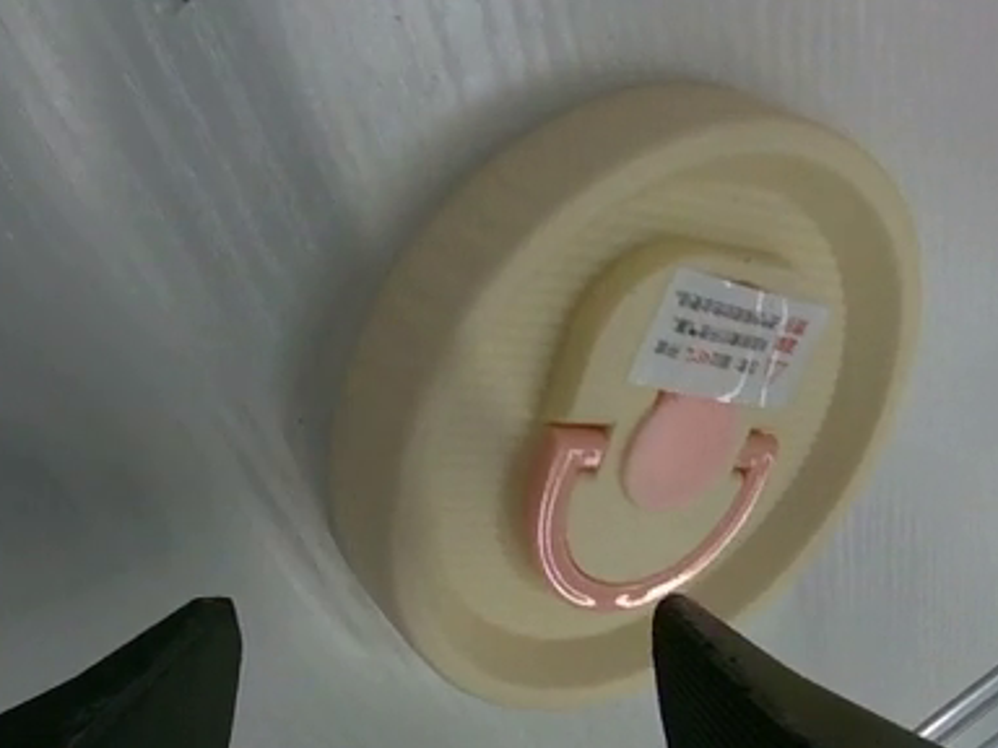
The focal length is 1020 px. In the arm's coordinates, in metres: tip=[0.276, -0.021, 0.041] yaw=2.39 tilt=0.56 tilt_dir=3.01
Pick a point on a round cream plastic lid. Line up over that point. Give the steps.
Round cream plastic lid: at (664, 198)
Spot straight below the gripper: (389, 562)
Gap right in the image ~ 0.048 m
Gap up in the image ~ 0.051 m
Image right, in the arm's axes = (cos(yaw), sin(yaw)) = (cos(2.39), sin(2.39)) = (-0.731, 0.683)
Image up, in the arm's axes = (-sin(yaw), cos(yaw)) = (-0.683, -0.731)
Move = gap right * image right + gap up * image up = 0.048 * (-0.731, 0.683) + 0.051 * (-0.683, -0.731) = (-0.070, -0.004) m
Target = tip + move = (0.276, -0.021) + (-0.070, -0.004) = (0.206, -0.025) m
Distance to move = sqrt((-0.070)**2 + (-0.004)**2) = 0.070 m
Lined up before the move (within 0.02 m)? 0.070 >= 0.02, so no
